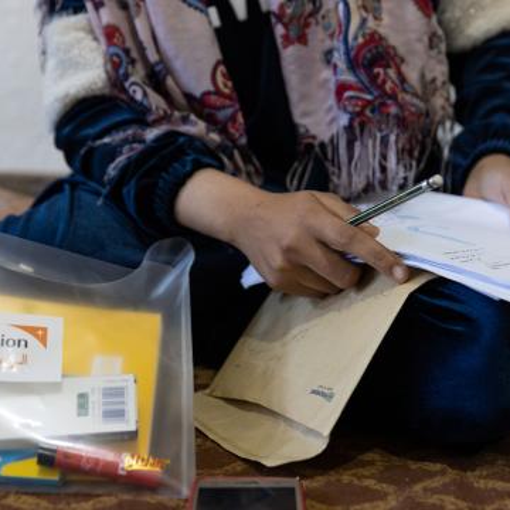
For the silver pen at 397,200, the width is 9mm.
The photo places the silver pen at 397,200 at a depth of 1089mm.
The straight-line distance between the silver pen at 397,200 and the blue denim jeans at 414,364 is 171mm.
